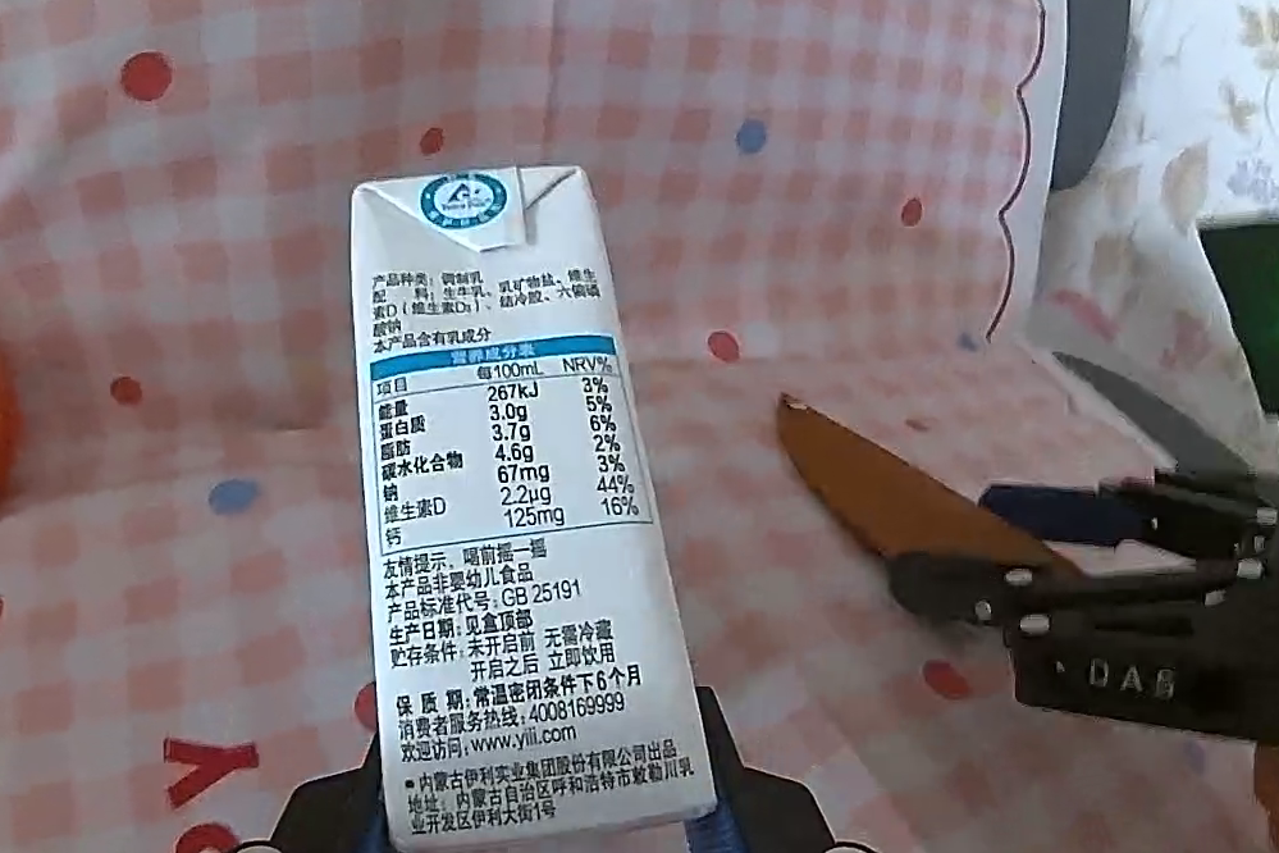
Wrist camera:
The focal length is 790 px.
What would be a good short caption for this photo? Carton held over checked cloth
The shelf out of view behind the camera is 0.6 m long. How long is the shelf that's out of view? The shelf is 0.6 m long.
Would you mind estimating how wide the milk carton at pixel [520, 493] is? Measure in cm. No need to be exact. The true width of the milk carton at pixel [520, 493] is 4 cm.
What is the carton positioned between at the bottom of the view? The carton is between the black and blue jaws of the gripper.
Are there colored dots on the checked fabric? Yes, red and blue ones.
